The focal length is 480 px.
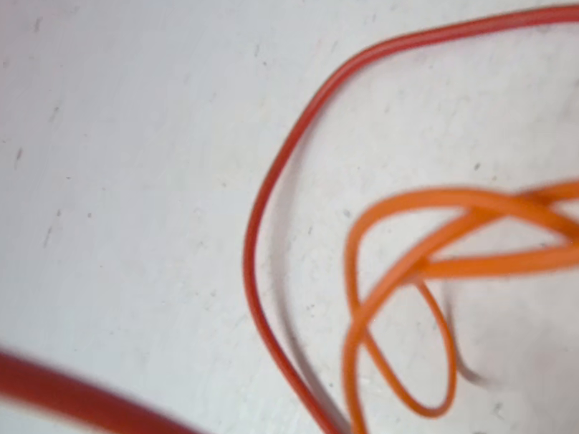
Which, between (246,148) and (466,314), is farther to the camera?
(246,148)

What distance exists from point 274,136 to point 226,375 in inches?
2.58

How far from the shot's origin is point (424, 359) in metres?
0.099

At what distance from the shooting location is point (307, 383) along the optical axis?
4.76 inches

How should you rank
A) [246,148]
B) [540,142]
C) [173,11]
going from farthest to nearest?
[173,11] → [246,148] → [540,142]

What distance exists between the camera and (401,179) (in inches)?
4.46

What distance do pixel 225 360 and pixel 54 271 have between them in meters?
0.112

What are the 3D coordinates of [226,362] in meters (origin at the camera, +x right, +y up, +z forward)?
(-0.017, -0.040, 0.144)

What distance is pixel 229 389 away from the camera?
140 millimetres

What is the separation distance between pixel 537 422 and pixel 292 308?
68 mm

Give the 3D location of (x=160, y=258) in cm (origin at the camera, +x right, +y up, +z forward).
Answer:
(-4.0, -1.4, 17.6)

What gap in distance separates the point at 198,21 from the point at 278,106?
2.21 inches

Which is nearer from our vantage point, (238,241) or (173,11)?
(238,241)

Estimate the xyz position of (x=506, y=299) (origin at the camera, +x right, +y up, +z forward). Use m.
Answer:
(0.043, -0.015, 0.088)

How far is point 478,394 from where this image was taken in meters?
0.088

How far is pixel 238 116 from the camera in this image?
16.2cm

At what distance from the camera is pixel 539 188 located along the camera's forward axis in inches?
3.44

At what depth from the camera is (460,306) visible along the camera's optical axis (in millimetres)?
95

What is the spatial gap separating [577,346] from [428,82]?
0.066 metres

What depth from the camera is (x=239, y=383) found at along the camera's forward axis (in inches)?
5.42

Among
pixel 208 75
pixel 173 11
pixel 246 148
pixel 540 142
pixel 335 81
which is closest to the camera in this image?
pixel 540 142

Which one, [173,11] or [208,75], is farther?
[173,11]
